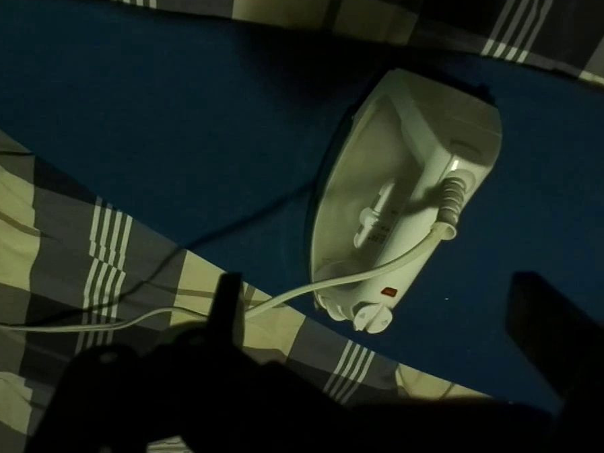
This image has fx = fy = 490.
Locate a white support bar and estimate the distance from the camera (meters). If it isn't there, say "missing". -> missing
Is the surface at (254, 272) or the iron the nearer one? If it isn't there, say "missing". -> the iron
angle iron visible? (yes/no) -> no
